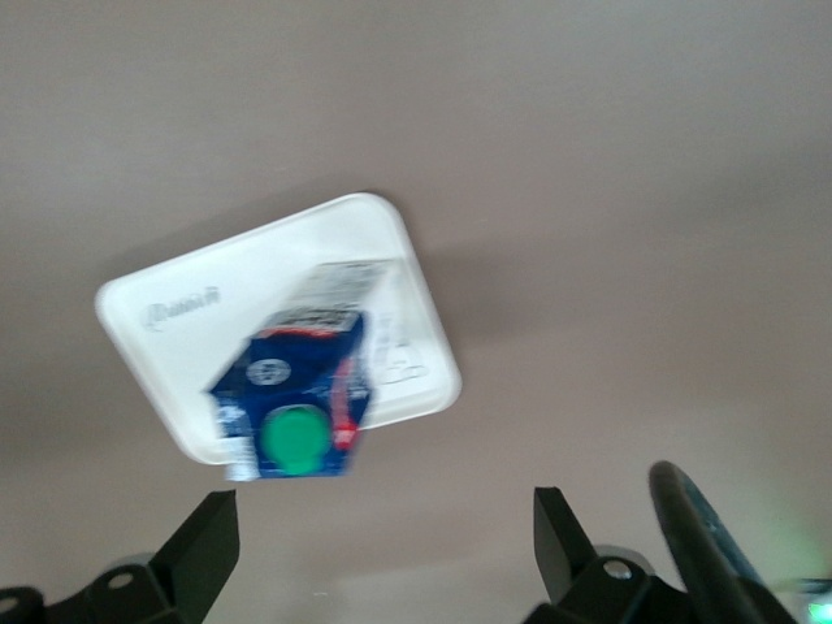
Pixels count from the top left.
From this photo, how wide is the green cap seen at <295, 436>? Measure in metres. about 0.034 m
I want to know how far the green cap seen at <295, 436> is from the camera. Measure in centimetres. about 24.5 cm
